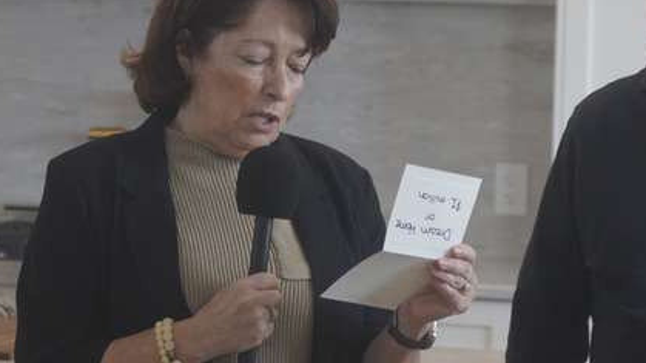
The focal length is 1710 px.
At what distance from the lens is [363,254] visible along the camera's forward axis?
7.67ft

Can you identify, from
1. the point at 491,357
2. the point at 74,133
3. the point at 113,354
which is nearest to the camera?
the point at 113,354

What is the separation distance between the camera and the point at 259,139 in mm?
2235

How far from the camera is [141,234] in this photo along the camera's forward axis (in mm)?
2187

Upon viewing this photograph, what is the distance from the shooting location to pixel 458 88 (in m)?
4.74

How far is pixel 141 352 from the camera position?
6.96ft

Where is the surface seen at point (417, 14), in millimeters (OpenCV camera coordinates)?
(262, -464, 4737)

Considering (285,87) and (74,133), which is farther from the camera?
(74,133)

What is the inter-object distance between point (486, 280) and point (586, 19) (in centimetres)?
75

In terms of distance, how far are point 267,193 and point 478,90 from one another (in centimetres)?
263

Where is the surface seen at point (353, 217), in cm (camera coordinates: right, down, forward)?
(4, 5, 234)

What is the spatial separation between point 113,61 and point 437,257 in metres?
2.91

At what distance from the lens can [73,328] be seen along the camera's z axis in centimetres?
218

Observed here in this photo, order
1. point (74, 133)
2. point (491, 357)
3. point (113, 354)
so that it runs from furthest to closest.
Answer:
point (74, 133) → point (491, 357) → point (113, 354)

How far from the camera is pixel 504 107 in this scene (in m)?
4.70

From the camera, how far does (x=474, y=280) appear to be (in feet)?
7.13

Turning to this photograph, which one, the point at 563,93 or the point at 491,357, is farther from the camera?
the point at 563,93

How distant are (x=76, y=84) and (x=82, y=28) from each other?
0.53 ft

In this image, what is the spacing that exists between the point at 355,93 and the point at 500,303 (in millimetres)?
835

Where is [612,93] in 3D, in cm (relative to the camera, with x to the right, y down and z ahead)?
(42, -13, 245)

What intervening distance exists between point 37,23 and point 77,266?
291cm

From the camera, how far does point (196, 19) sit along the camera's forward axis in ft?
7.25
